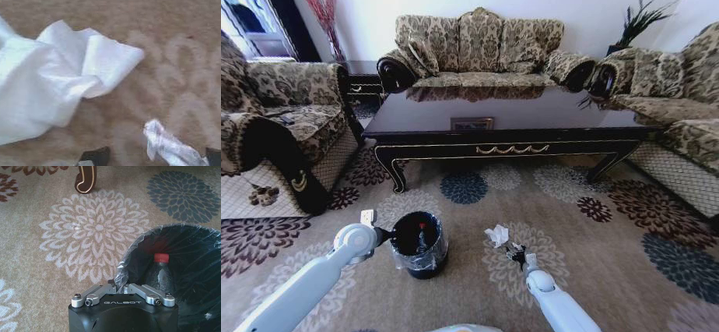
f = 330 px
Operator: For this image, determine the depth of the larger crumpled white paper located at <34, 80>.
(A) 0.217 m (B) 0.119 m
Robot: (A)
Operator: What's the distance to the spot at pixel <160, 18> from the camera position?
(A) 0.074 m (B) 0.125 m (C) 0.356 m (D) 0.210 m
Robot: (C)
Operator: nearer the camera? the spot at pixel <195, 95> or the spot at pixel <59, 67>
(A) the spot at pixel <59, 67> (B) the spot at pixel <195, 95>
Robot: (A)
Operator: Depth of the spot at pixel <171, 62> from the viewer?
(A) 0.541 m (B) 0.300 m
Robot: (B)
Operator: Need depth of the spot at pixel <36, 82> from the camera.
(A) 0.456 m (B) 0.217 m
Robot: (B)
